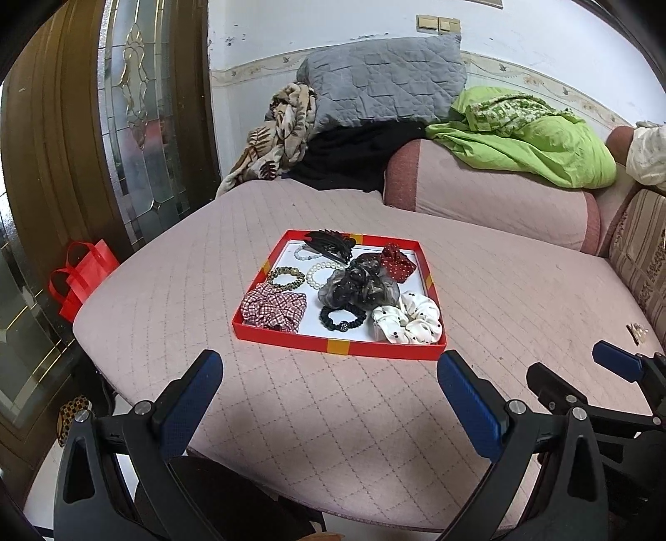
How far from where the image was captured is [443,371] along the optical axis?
3.92 inches

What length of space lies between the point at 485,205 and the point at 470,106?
298 mm

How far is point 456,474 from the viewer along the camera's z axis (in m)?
0.169

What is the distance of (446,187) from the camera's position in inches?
25.75

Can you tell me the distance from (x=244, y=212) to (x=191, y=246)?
0.198 m

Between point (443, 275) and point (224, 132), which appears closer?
point (443, 275)

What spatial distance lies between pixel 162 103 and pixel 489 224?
130.4 cm

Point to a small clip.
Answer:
(638, 332)

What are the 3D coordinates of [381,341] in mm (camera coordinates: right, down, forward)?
(61, 76, 299)

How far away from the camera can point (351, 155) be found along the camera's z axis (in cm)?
74.5

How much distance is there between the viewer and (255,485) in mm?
179

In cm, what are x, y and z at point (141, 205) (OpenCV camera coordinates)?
(-75.3, -29.1, 78.8)

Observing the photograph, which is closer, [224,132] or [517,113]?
[517,113]

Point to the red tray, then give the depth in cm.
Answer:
(339,348), 28.9 cm

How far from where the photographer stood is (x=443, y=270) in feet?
1.465

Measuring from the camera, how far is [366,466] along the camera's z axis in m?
0.189

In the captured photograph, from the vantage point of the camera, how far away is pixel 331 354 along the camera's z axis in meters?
0.298

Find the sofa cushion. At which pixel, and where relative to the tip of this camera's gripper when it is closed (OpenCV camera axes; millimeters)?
(291, 400), offset (-40, 93, 116)

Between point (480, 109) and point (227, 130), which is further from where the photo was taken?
point (227, 130)

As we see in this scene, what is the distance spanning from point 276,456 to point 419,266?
38.1 cm
